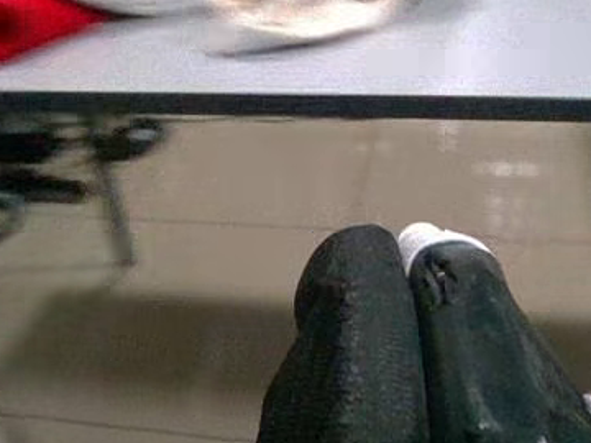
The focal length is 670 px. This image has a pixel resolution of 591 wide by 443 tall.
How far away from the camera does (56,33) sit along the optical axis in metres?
0.533

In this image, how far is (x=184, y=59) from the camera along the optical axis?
19.23 inches

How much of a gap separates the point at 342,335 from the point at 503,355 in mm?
16

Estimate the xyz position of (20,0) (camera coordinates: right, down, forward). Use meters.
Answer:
(-0.207, -0.167, 0.523)

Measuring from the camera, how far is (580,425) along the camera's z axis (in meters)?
0.062

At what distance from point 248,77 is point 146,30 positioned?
14.0cm

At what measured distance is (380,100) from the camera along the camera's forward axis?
41.8 cm

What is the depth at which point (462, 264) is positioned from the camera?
7.8 cm

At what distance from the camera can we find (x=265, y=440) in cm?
6.6

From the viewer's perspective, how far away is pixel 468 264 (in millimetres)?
78

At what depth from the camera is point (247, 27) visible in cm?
48.5

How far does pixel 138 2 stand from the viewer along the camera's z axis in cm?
56.4

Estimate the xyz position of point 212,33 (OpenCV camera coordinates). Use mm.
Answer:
(-63, -144, 523)

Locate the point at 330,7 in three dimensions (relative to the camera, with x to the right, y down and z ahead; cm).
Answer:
(2.7, -16.1, 50.5)
